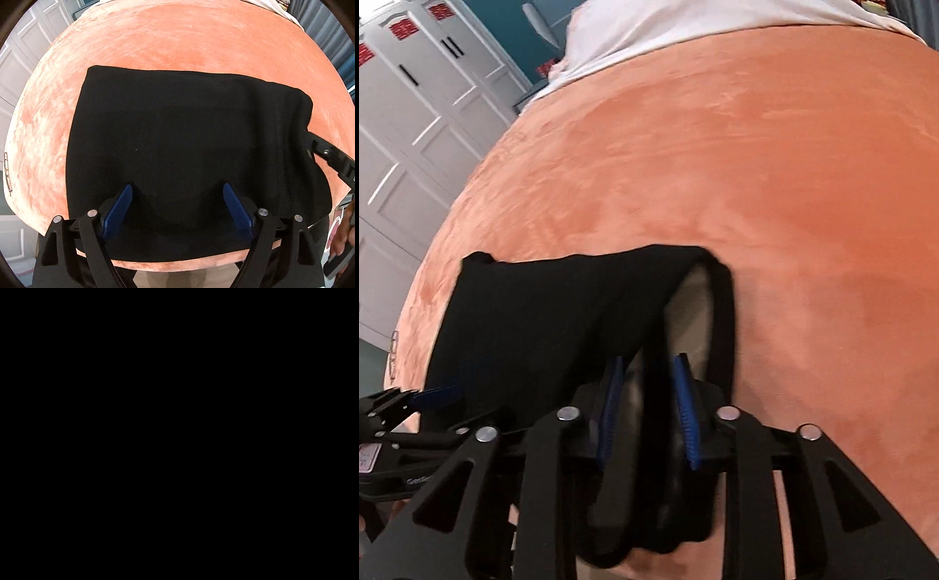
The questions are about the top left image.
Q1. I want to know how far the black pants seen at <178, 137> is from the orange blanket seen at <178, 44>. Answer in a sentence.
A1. It comes to 15.5 centimeters.

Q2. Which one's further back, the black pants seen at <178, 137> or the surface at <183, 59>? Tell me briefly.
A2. the surface at <183, 59>

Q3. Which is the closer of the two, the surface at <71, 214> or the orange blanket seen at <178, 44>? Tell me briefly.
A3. The surface at <71, 214>, it seems.

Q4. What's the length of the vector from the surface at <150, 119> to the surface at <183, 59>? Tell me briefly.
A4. Roughly 10.2 centimeters.

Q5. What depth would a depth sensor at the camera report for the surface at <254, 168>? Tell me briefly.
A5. 12.4 centimeters, roughly.

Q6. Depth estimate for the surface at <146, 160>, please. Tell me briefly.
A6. Somewhere near 11.8 centimeters.

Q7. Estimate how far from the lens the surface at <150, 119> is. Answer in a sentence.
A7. It's 12.6 centimeters away.

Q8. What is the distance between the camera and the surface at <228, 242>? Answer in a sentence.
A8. That's 10.7 centimeters.

